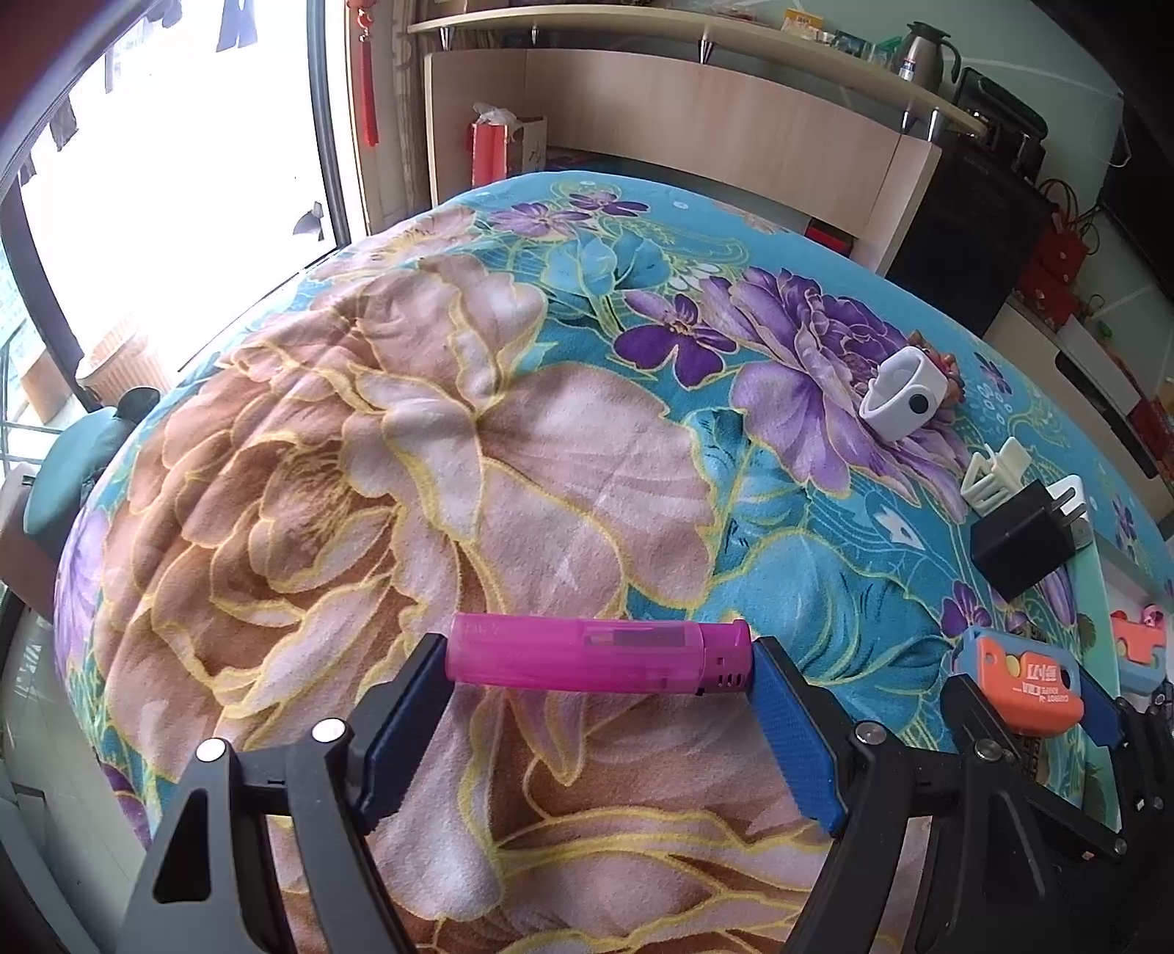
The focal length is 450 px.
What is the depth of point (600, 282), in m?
0.23
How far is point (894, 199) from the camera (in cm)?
68.3
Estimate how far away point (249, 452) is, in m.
0.14
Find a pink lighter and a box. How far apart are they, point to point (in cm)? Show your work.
Pink lighter: at (491, 650), depth ≈ 10.8 cm
Box: at (503, 150), depth ≈ 90.6 cm
Difference across the image ≈ 105.5 cm
Depth difference = 90.6 - 10.8 = 79.8 cm
Straight-line distance = √(difference across the image² + depth difference²) = √(105.5² + 79.8²) = 132.3 cm
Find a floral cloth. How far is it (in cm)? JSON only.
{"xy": [569, 392], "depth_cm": 18.3}
